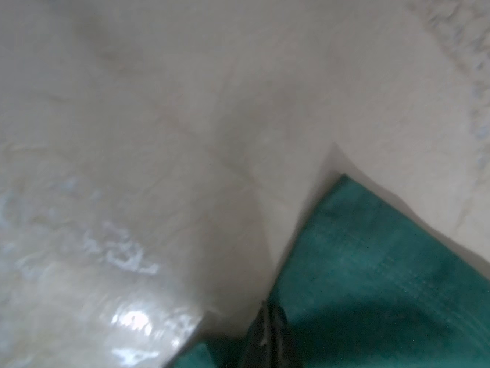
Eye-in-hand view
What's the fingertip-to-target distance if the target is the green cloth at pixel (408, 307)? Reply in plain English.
Distance from the fingertips to the green cloth at pixel (408, 307): 5.7 centimeters.
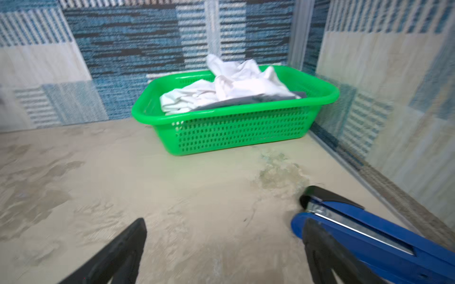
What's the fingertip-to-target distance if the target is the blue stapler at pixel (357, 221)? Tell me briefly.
Distance from the fingertips to the blue stapler: 17.2 centimeters.
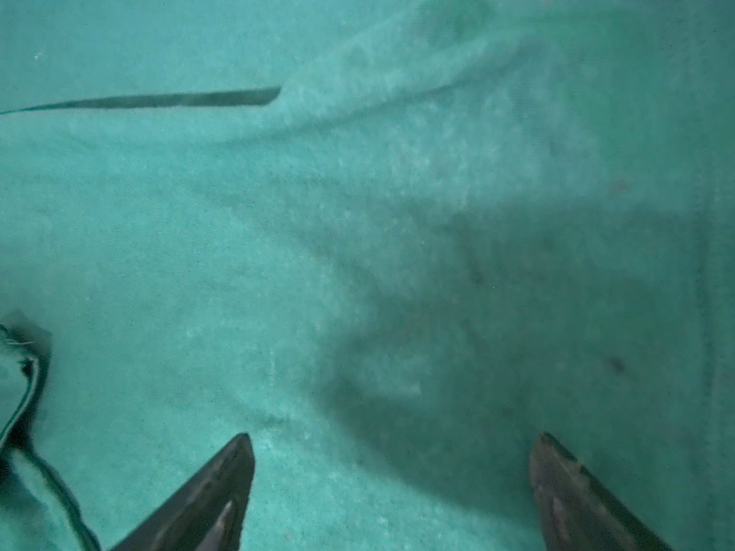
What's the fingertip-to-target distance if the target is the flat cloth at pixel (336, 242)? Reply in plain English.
Distance from the fingertips to the flat cloth at pixel (336, 242): 7.0 centimeters.
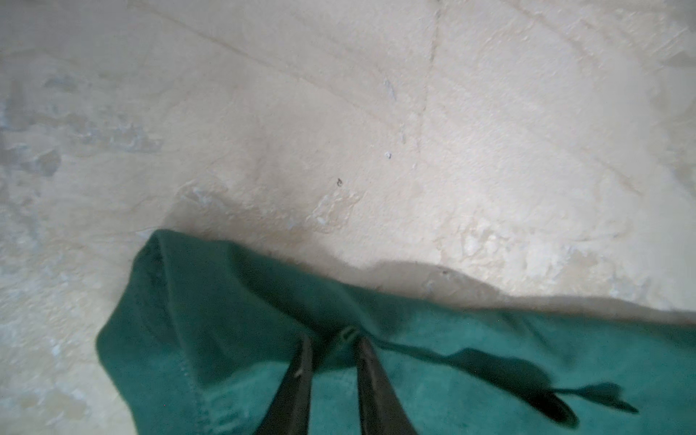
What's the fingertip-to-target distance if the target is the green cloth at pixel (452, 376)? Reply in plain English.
Distance from the fingertips to the green cloth at pixel (452, 376): 5.7 centimeters.
